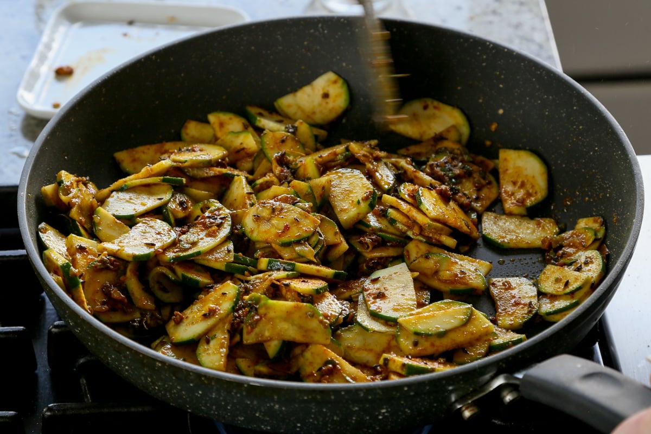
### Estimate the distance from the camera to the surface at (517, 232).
62.1 centimeters

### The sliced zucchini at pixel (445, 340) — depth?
52.7 centimeters

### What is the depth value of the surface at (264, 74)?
68.8 centimeters

